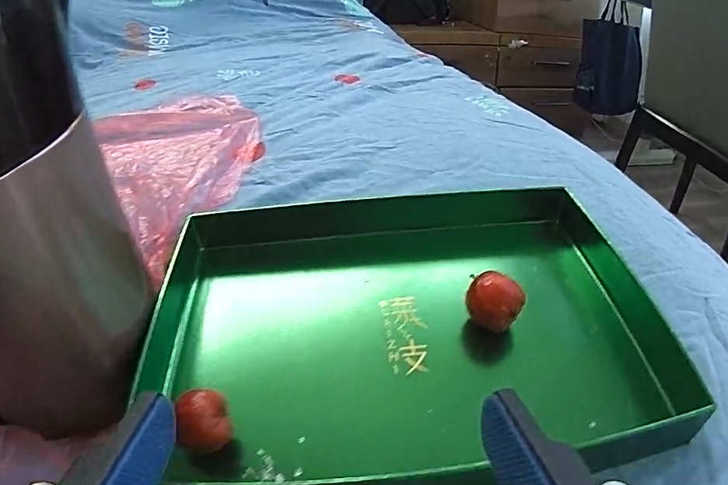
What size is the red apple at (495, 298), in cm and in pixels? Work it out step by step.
Actual span: about 3.4 cm
Edge pixels: (481, 327), (507, 275)
Span in the image = sqrt((507 - 481)^2 + (327 - 275)^2) = 58 px
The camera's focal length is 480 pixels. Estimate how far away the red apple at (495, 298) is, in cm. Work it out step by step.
Distance from the camera = focal length * actual span / span in the image = 480 * 3.4 / 58 = 28.1 cm
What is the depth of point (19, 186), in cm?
16.8
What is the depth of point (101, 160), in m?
0.23
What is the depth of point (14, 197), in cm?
16.8
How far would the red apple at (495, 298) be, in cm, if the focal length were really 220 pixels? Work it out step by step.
Distance from the camera = focal length * actual span / span in the image = 220 * 3.4 / 58 = 12.9 cm
